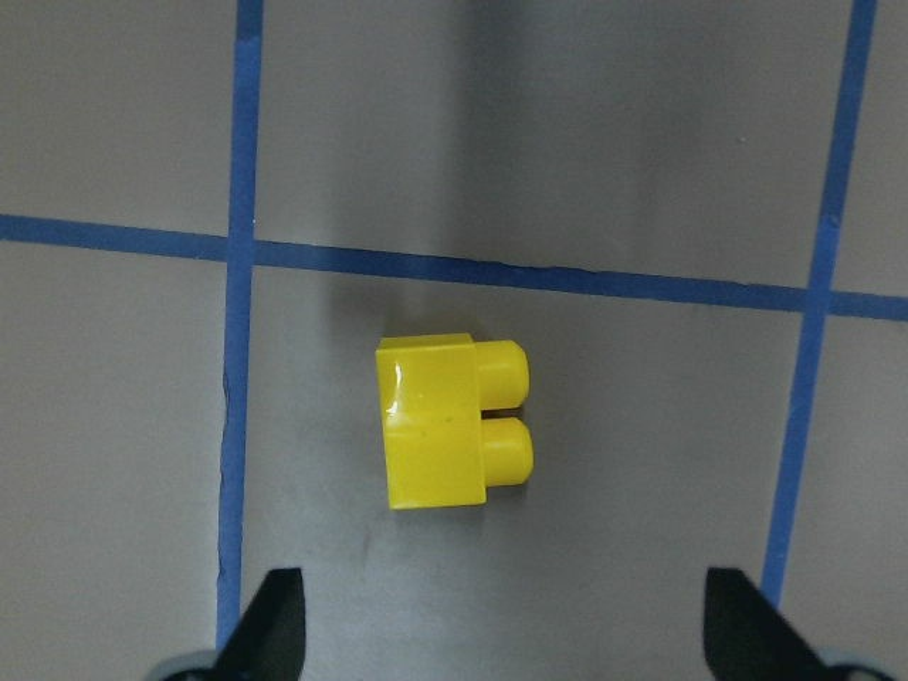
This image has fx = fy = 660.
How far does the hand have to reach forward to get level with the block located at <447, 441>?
3.4 in.
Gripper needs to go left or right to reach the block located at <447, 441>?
Left.
